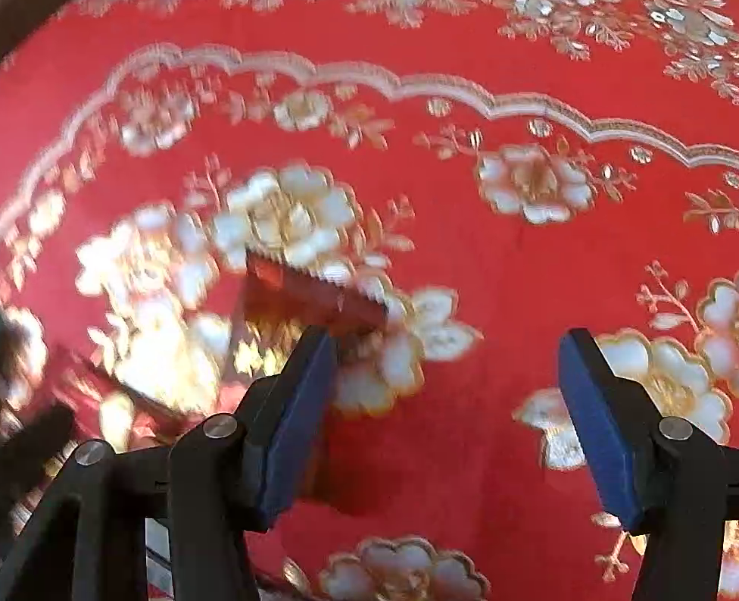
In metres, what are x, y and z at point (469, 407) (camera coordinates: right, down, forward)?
(0.031, 0.035, 0.146)

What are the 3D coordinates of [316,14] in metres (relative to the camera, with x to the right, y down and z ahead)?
(-0.040, -0.178, 0.256)

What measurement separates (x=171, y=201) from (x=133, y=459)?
0.486 feet

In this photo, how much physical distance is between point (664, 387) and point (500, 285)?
2.77 inches

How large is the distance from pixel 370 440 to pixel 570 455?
6.4cm

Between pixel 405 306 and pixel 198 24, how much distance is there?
0.26 metres

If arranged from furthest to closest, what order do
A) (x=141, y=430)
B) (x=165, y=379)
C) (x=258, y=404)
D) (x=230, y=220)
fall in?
(x=230, y=220) → (x=165, y=379) → (x=141, y=430) → (x=258, y=404)

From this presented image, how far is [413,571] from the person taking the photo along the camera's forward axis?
126mm

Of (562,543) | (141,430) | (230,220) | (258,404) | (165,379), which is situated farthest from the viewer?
(230,220)

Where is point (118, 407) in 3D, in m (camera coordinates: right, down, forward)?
(-0.091, 0.041, 0.148)

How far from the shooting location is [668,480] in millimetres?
62

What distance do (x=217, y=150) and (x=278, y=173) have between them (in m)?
0.04

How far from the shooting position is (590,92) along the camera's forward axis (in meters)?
0.20

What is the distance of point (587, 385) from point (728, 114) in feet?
0.69

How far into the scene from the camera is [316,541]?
134 mm

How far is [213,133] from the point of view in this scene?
216 millimetres

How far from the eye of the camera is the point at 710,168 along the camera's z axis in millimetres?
171

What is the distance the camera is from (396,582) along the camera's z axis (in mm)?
125

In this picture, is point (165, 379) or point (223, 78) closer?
point (165, 379)

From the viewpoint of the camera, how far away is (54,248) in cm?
19.8

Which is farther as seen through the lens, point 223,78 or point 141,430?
point 223,78

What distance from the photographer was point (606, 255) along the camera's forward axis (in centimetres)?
16.1

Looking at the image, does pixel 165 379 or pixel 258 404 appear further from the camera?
pixel 165 379
